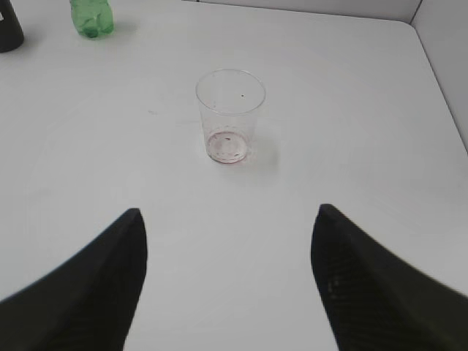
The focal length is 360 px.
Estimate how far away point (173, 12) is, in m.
0.62
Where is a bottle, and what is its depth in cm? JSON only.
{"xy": [91, 14], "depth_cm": 52.9}
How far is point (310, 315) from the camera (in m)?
0.31
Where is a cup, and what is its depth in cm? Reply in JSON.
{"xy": [231, 95], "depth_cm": 42.0}
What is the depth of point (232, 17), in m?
0.61
